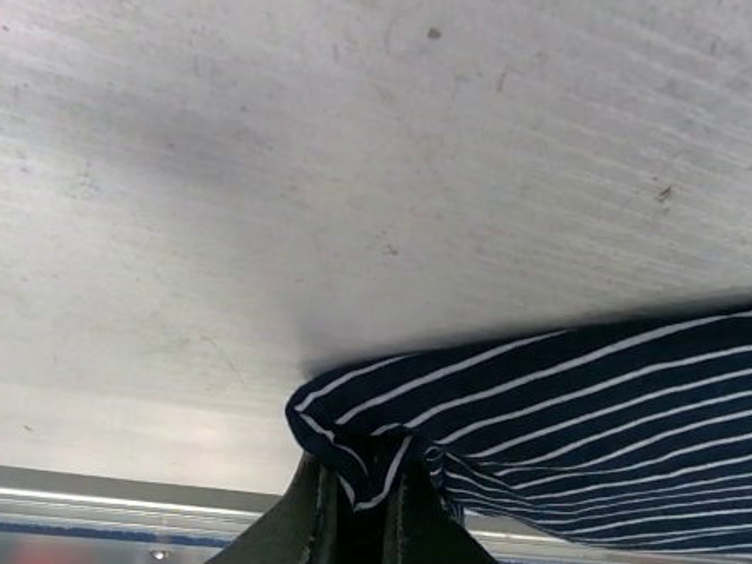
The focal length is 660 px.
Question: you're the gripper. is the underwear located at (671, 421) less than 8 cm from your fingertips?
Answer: yep

